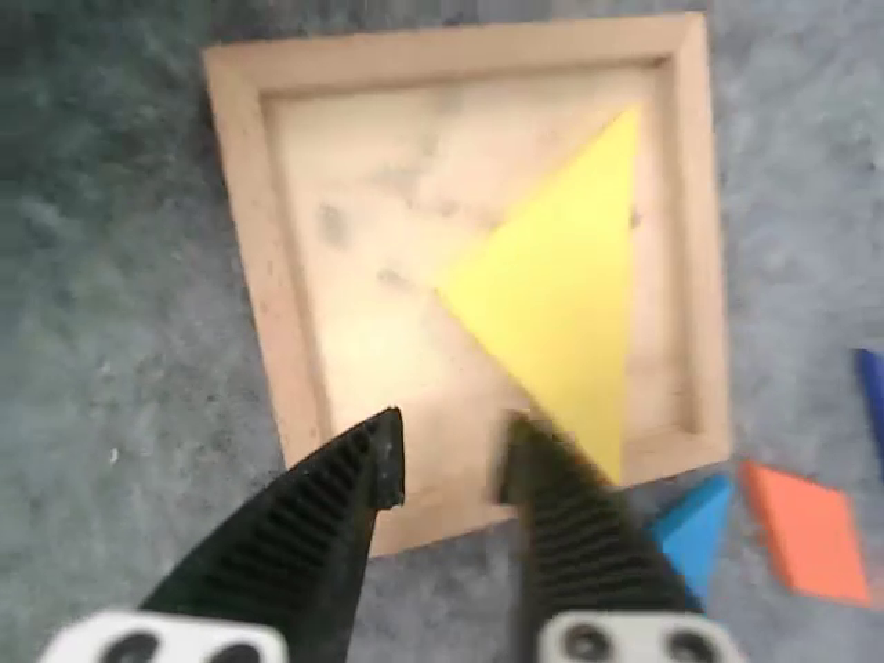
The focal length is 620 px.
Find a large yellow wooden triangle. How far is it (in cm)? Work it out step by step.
Position in the image: (560, 318)
Opposite edges: (437, 290), (630, 297)
Size in the image = sqrt((630 - 437)^2 + (297 - 290)^2) = 193 px
Physical size ≈ 5.2 cm
Depth = focal length * physical size / size in the image = 620 * 5.2 / 193 = 16.7 cm
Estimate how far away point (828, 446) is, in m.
0.20
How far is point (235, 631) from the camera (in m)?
0.07
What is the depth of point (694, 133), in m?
0.16
